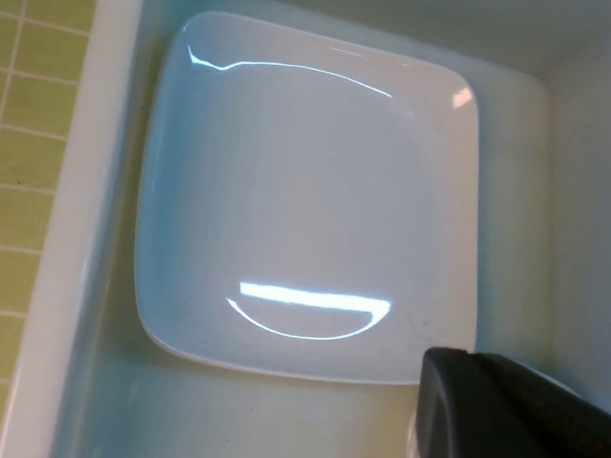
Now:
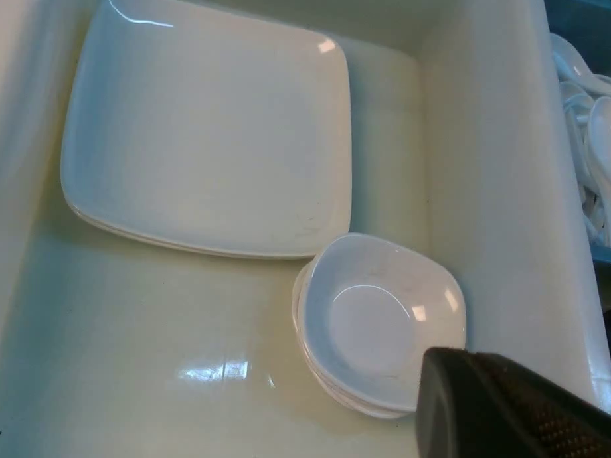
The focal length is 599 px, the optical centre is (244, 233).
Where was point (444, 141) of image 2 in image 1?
[586, 217]
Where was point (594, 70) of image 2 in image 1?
out of view
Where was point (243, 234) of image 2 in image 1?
[346, 347]
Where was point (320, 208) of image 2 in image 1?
[435, 308]
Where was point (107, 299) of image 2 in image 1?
[189, 440]
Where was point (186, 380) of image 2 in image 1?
out of view
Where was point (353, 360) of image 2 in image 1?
out of view
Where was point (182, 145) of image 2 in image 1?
[274, 229]
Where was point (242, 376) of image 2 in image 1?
out of view
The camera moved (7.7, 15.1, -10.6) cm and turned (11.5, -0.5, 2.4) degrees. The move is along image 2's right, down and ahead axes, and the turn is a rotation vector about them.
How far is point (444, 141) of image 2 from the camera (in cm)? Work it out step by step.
In image 1: (586, 217)
Lens distortion: small
With the camera's turn undone = (586, 217) rotated by (-11.5, 0.5, -2.4) degrees = (599, 324)
Parallax in y = 324 - 141 = 183 px
Pixels from centre = 324 - 233 = 91 px
Depth = (focal length · move down - pixels from centre · move ahead) / parallax = (599 · 15.1 - 91 · (-10.6)) / 183 = (9044.9 - (-964.6)) / 183 = 10009.5 / 183 = 54.7 cm
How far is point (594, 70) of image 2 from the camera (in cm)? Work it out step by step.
In image 1: out of view, so can't triangulate
Estimated depth ≈ 66.4 cm
